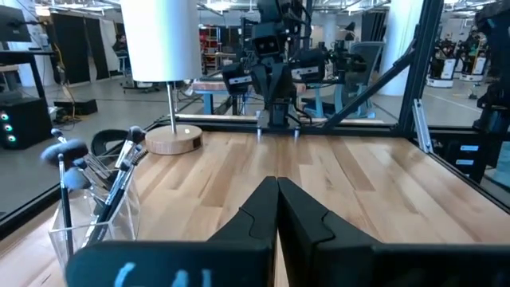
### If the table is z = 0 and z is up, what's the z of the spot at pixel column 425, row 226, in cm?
0.0 cm

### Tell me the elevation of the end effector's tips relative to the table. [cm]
19.8 cm

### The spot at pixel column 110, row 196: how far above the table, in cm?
8.6 cm

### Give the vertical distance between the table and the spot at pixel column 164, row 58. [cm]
21.3 cm

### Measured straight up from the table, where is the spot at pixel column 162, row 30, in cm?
26.8 cm

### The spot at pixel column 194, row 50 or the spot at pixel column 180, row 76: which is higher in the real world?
The spot at pixel column 194, row 50

